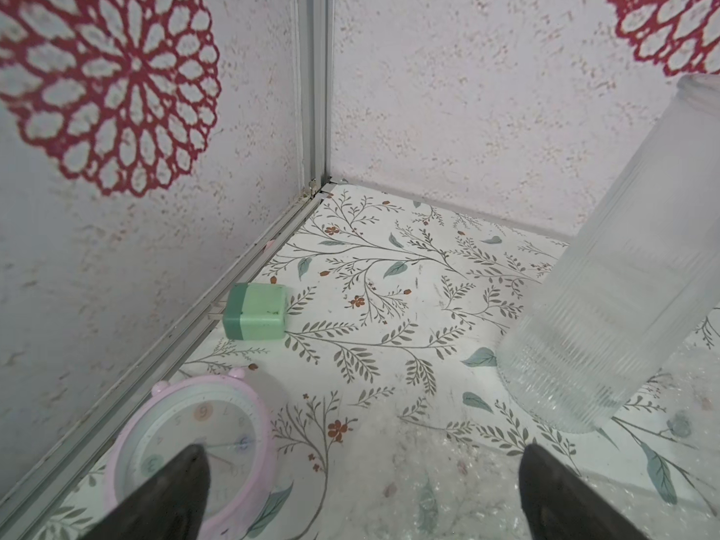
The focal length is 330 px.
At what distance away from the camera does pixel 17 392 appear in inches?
8.68

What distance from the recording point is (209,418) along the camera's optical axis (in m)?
0.197

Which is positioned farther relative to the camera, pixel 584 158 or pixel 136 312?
pixel 584 158

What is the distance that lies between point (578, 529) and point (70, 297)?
305 millimetres

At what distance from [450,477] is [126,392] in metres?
0.262

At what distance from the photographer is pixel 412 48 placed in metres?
0.366

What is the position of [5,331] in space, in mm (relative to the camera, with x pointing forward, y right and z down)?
(207, -219, 36)

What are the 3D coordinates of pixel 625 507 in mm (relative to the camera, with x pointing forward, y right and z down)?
(192, 162, 135)

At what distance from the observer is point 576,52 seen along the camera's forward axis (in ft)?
1.041

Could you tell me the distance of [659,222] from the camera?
154 millimetres

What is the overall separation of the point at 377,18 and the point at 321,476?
412 millimetres

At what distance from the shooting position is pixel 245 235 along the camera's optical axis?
1.303 feet

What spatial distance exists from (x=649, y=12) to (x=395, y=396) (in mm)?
380

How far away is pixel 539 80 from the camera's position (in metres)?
0.342

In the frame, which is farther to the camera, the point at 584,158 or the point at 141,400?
the point at 584,158

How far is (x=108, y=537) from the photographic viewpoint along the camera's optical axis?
63mm

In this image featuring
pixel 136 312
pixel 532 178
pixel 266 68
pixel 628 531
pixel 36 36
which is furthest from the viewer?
pixel 532 178

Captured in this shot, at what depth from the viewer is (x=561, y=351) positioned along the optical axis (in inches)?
8.32

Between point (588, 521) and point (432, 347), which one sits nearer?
point (588, 521)

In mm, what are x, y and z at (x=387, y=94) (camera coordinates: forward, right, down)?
(404, 34, -201)

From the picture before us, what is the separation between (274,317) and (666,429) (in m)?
0.296

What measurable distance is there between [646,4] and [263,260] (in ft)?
1.351

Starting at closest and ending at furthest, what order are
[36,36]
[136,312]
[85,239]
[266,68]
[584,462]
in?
[36,36] → [584,462] → [85,239] → [136,312] → [266,68]
